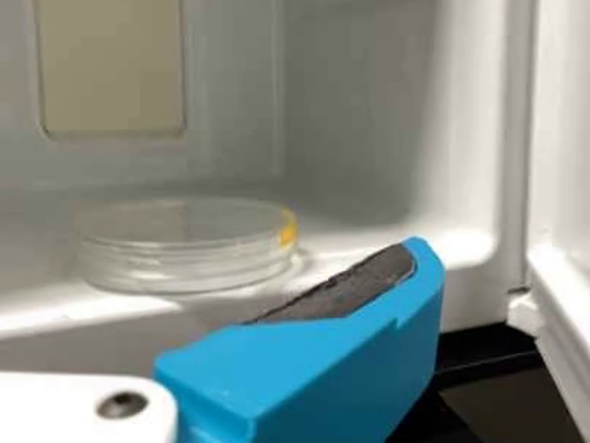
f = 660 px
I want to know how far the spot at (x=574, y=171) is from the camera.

roughly 24.0 cm

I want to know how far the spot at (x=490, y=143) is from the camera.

roughly 28.2 cm

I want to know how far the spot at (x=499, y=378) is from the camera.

roughly 28.9 cm

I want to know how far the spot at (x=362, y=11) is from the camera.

roughly 38.0 cm

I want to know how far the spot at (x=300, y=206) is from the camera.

roughly 39.9 cm

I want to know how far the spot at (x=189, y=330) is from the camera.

roughly 23.3 cm

